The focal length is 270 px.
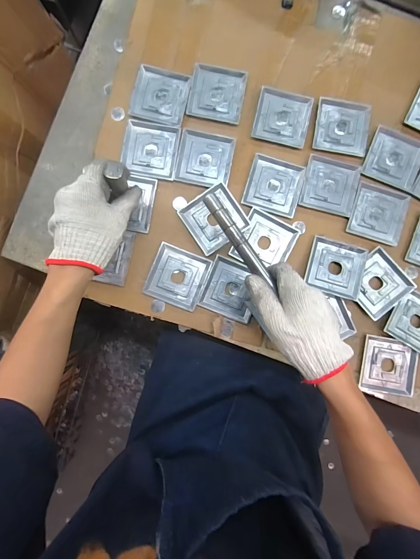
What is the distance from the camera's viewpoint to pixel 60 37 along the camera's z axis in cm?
51.9

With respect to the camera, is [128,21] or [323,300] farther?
[128,21]

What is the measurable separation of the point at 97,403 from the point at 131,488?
92.5 cm

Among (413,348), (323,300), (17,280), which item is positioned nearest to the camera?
(323,300)

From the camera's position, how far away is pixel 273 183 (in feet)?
1.46

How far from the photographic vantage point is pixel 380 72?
466 millimetres

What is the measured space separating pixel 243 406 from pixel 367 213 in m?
0.38

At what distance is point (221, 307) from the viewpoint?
0.44m

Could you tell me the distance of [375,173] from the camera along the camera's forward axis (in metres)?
0.46

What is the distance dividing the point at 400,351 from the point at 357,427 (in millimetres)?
213

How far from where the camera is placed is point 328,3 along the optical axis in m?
0.47

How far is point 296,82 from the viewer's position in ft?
1.50

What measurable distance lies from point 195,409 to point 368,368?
29.2 centimetres

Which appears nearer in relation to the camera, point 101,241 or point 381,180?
point 101,241

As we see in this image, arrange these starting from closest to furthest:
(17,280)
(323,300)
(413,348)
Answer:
(323,300) → (413,348) → (17,280)

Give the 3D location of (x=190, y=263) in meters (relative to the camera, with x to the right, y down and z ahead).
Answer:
(-0.033, -0.027, 0.442)

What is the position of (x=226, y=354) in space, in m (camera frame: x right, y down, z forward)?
(0.029, 0.135, 0.477)

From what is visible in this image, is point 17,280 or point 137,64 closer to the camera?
point 137,64

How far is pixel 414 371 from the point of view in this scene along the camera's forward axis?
0.44 m

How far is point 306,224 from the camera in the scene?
44.7 cm

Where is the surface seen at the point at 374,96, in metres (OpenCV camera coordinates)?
(0.279, -0.313, 0.458)

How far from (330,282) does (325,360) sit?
0.18m

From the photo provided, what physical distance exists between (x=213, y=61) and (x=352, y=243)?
1.275 ft
